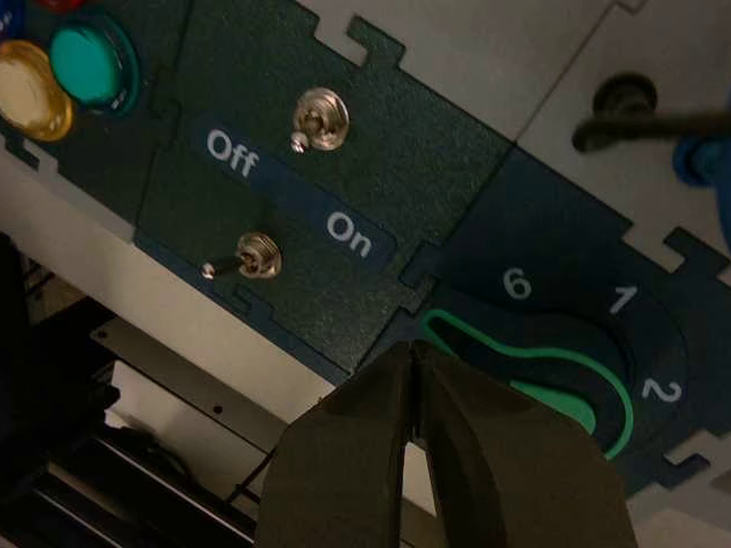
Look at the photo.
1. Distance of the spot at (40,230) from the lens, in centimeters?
It's 33.4 centimeters away.
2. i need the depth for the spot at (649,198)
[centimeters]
Its depth is about 11.9 centimeters.
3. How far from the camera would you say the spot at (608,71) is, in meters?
It's roughly 0.111 meters from the lens.
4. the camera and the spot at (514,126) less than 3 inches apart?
No
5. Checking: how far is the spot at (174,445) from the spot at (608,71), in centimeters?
My estimate is 54.0 centimeters.
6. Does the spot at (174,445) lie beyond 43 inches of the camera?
No
